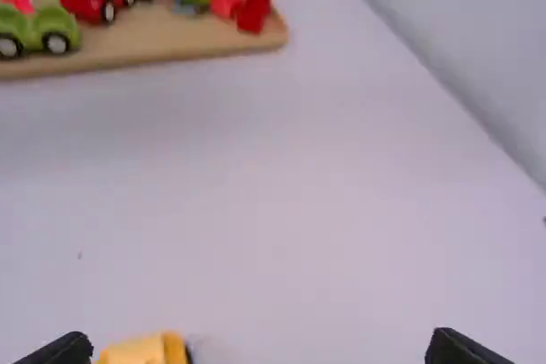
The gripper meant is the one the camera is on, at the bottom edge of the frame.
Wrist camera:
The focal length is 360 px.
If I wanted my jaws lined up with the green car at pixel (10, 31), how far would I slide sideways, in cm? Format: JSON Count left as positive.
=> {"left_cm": 26.4}
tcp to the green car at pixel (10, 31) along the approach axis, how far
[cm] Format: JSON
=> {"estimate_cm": 34.8}
